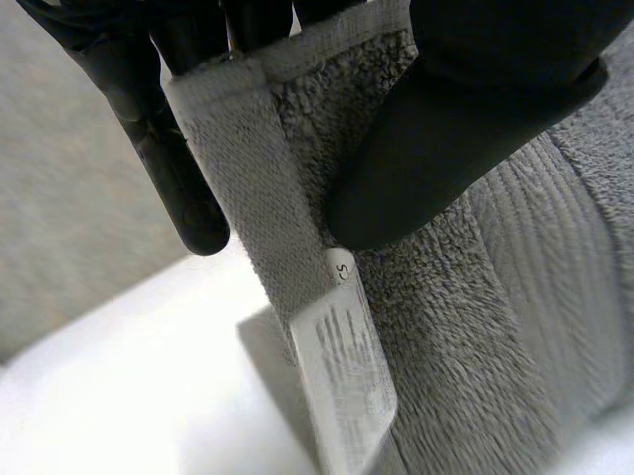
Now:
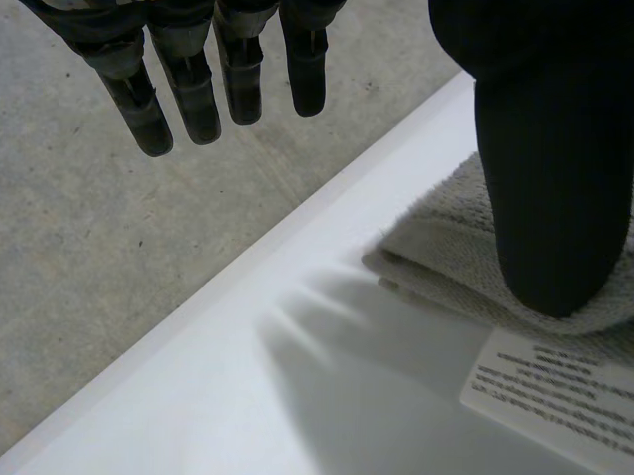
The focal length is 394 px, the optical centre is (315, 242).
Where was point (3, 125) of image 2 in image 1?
[37, 55]
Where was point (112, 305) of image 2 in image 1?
[120, 237]
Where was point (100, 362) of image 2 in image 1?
[104, 287]
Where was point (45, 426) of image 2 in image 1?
[55, 337]
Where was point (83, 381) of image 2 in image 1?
[86, 303]
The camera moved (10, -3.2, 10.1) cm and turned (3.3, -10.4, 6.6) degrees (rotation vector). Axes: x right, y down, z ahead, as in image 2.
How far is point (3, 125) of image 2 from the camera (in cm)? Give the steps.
In image 1: (37, 55)
Lens distortion: small
With the camera's turn undone = (37, 55) rotated by (-3.3, 10.4, -6.6) degrees = (122, 124)
Disparity in x = 122 - 3 = 119 px
Pixels from centre = 122 - 315 = -193 px
Depth = (focal length * move right - pixels from centre * move ahead) / disparity = (394 * 10 - (-193) * 10.1) / 119 = (3940 - (-1949.3)) / 119 = 5889.3 / 119 = 49.5 cm
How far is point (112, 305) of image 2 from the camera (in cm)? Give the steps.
In image 1: (120, 237)
Lens distortion: small
With the camera's turn undone = (120, 237) rotated by (-3.3, 10.4, -6.6) degrees = (204, 276)
Disparity in x = 204 - 112 = 92 px
Pixels from centre = 204 - 315 = -111 px
Depth = (focal length * move right - pixels from centre * move ahead) / disparity = (394 * 10 - (-111) * 10.1) / 92 = (3940 - (-1121.1)) / 92 = 5061.1 / 92 = 55.0 cm
